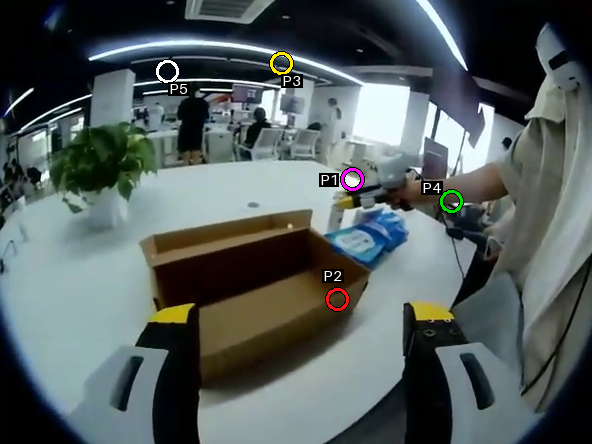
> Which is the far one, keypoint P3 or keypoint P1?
Keypoint P3.
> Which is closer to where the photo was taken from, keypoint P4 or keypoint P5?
Keypoint P4.
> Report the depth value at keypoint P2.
Roughly 0.246 m.
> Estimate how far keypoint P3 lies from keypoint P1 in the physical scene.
Roughly 5.090 m.
